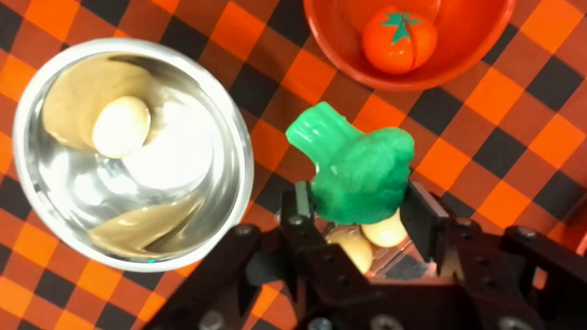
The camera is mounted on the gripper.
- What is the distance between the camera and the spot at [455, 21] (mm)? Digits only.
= 300
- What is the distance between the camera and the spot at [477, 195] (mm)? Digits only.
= 351
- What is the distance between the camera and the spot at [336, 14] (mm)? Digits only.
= 304
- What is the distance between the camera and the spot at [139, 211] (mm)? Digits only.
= 338
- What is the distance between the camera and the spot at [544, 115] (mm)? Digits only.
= 328
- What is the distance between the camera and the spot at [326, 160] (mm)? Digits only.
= 162
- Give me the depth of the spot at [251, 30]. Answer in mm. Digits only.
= 319
